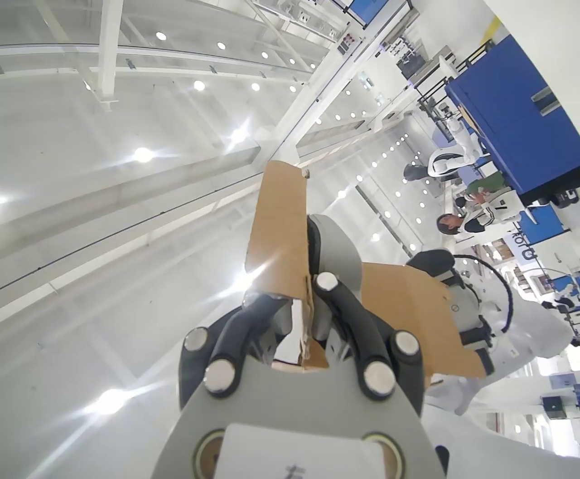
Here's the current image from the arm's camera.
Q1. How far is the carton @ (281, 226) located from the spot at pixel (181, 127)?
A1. 528 centimetres.

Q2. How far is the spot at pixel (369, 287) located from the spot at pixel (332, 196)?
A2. 623 centimetres.

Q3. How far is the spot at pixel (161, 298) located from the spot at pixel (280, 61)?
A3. 706 centimetres.

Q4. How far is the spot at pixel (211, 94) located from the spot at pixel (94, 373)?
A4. 570 centimetres.

